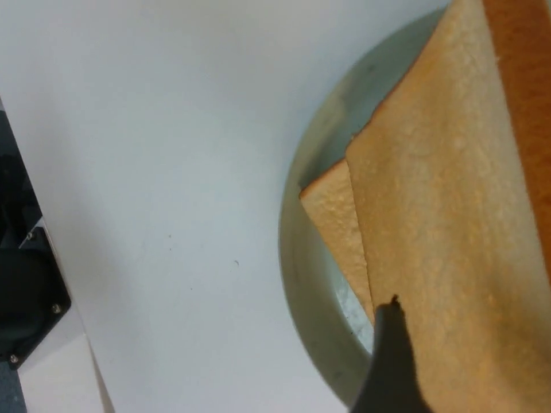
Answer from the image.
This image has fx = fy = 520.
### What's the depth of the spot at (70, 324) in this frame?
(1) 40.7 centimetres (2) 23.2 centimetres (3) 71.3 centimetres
1

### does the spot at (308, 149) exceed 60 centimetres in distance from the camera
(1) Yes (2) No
2

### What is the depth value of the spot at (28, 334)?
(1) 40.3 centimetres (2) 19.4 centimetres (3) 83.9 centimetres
1

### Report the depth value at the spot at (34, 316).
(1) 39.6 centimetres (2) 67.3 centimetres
1

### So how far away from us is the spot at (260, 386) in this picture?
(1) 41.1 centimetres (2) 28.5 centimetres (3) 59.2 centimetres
2

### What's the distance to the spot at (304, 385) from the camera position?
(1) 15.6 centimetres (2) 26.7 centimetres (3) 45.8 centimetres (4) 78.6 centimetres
2

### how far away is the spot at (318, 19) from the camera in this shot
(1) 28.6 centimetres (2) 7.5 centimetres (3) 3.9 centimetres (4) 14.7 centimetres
1

